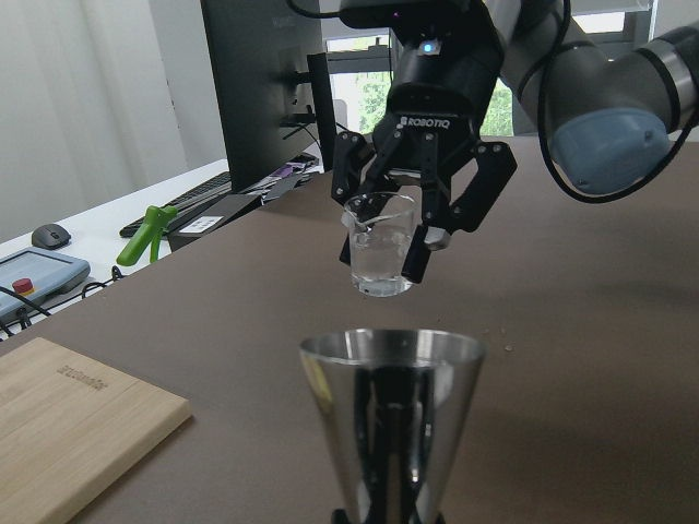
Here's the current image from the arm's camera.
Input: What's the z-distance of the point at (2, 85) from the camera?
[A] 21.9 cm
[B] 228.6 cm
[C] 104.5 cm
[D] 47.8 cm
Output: B
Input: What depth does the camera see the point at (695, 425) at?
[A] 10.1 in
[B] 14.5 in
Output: B
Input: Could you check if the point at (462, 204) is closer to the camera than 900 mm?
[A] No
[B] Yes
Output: B
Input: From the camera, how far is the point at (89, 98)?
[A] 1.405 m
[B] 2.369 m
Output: B
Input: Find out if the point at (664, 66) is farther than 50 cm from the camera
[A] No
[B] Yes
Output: A
